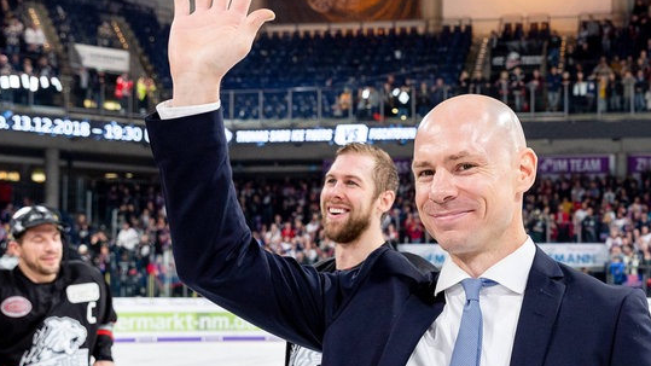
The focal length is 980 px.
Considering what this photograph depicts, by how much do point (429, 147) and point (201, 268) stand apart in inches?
17.5

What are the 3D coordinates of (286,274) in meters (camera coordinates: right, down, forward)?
(-0.07, 0.17, 1.81)

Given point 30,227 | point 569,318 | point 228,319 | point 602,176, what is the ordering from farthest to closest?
1. point 602,176
2. point 228,319
3. point 30,227
4. point 569,318

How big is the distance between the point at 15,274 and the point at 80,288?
0.94 feet

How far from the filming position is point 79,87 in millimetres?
20210

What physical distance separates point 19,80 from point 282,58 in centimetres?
945

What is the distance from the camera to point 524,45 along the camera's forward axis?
2593 cm

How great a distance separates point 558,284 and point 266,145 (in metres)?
21.4

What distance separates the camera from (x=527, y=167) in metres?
1.74

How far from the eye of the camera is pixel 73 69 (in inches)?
828

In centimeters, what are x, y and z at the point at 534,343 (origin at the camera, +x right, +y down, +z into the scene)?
(33, 26, 156)

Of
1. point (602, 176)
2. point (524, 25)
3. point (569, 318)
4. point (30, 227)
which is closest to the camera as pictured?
point (569, 318)

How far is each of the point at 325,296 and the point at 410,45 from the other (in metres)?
25.4

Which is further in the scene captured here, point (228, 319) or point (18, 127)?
point (18, 127)

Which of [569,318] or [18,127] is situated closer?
[569,318]

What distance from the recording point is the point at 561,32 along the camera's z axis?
92.1 ft

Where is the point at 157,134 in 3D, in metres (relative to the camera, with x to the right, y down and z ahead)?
(-0.28, -0.08, 1.64)

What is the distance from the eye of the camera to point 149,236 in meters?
19.1

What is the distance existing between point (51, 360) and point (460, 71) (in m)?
21.8

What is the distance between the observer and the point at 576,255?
17.3 m

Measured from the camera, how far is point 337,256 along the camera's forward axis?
3.43 m

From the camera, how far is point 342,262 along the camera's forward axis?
3385mm

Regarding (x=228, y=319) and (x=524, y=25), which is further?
(x=524, y=25)
